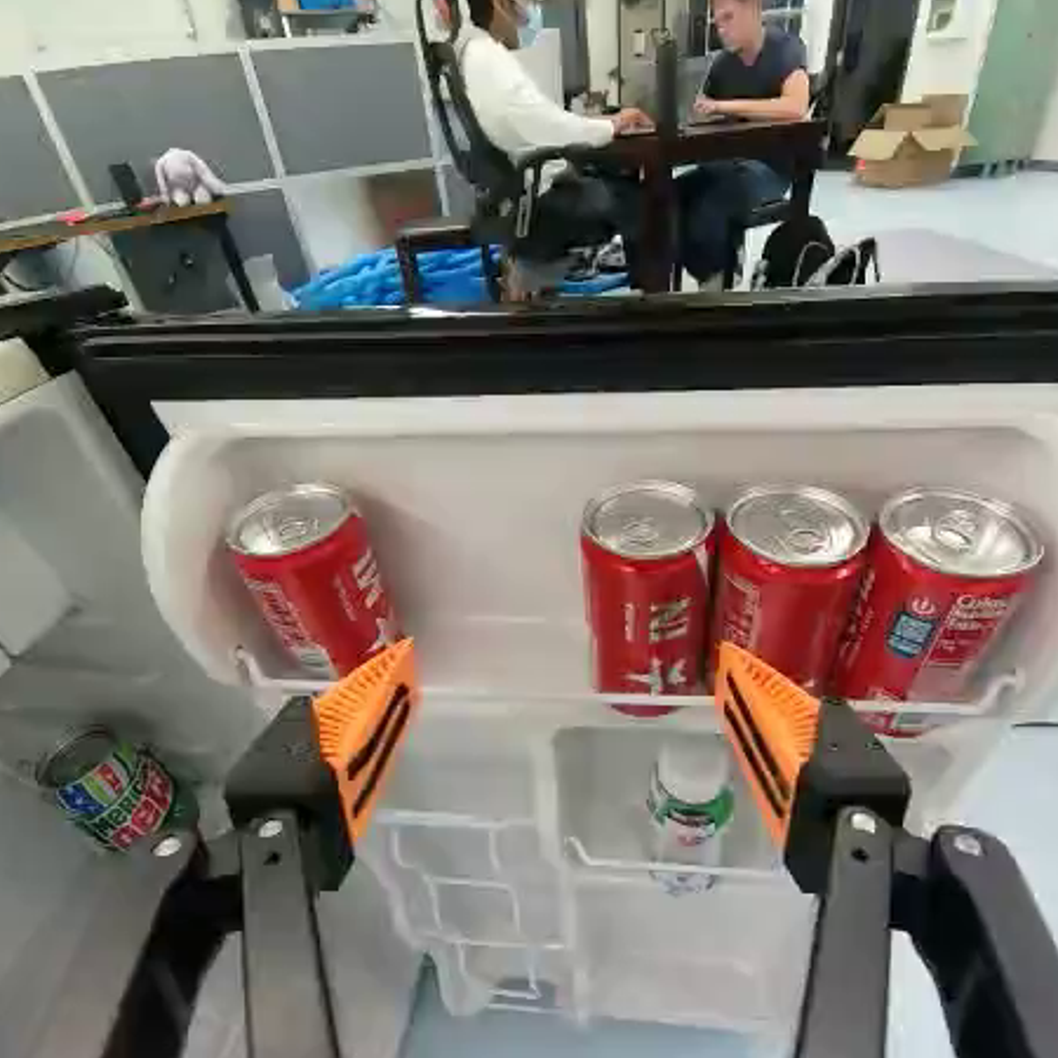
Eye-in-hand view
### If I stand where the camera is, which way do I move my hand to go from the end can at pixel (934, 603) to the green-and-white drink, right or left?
Left.

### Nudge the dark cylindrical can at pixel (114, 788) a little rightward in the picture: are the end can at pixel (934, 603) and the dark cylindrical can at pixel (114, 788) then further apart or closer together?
Closer together.

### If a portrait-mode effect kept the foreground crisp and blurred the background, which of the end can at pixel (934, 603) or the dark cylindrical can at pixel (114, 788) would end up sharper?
The end can.

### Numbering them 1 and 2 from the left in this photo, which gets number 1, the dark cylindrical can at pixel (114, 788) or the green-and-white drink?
The dark cylindrical can.

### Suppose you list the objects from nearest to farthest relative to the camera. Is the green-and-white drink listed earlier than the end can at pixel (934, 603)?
No.

